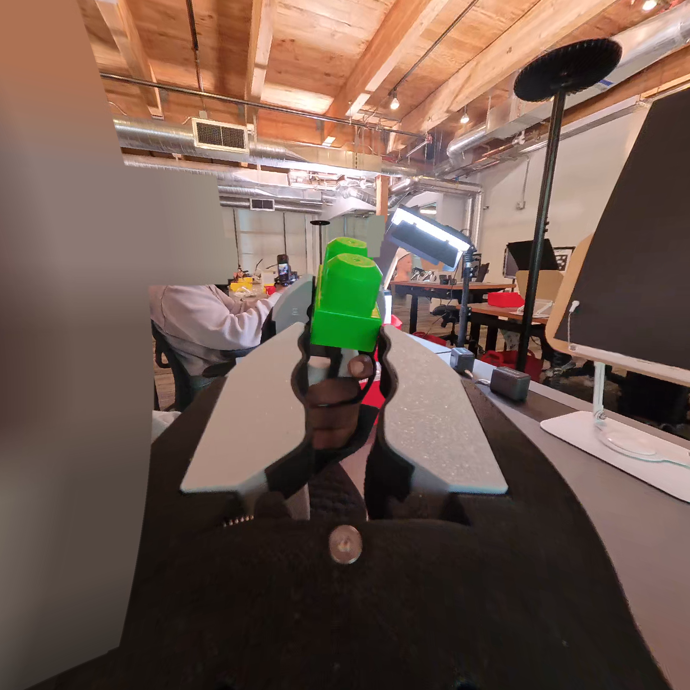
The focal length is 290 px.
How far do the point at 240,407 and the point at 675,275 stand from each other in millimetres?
640

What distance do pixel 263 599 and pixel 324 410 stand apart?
197mm

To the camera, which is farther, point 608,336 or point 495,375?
point 495,375

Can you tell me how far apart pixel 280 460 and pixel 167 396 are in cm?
272.2

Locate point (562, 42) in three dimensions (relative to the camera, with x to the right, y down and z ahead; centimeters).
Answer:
(236.0, -327.5, 313.5)

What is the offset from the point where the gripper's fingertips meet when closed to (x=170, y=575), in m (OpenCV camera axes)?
(-0.027, 0.045, -0.099)

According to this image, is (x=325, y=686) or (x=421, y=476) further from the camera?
(x=421, y=476)

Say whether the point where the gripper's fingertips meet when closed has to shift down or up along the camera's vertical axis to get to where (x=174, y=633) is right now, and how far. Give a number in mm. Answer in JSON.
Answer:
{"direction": "down", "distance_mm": 48}

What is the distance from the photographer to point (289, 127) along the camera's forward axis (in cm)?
468.3

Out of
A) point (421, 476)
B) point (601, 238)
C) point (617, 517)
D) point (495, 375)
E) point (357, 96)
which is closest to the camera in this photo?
point (421, 476)

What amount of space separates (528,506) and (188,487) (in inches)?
2.82

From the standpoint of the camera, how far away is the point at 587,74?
1332mm

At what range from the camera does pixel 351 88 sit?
3.717 m

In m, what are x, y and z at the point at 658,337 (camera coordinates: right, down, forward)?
(0.472, -0.011, 0.435)

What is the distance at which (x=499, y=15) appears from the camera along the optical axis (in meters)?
2.869

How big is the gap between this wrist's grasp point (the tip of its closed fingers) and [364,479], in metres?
0.350

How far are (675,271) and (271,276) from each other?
4308mm

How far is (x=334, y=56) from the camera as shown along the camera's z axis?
341.2 centimetres

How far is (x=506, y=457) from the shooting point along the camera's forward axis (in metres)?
0.069

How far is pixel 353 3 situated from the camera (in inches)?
108.12

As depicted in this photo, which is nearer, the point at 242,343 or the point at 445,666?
the point at 445,666

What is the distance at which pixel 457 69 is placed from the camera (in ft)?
11.966

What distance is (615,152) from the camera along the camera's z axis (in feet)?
12.406

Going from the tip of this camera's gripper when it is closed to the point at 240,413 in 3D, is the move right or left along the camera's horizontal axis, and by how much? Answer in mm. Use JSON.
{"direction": "left", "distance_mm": 29}

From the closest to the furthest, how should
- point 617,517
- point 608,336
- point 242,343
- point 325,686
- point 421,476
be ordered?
point 325,686 → point 421,476 → point 617,517 → point 608,336 → point 242,343

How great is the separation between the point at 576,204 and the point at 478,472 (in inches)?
225.29

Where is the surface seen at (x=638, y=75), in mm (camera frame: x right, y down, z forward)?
(3542, -3252, 3490)
